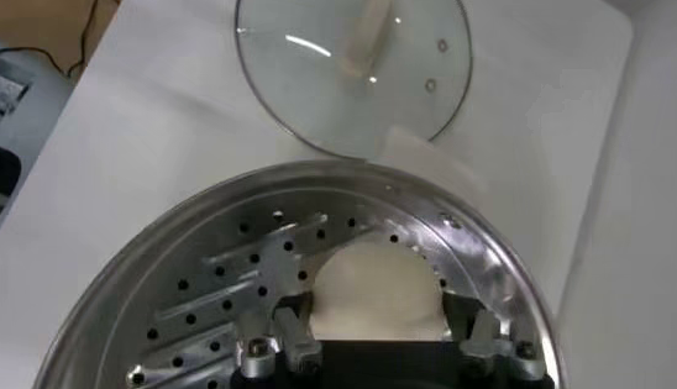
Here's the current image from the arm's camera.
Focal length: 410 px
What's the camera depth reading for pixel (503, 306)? Approximately 25.8 cm.
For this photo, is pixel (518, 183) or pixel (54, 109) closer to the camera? Pixel (518, 183).
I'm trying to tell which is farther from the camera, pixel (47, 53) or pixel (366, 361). Pixel (47, 53).
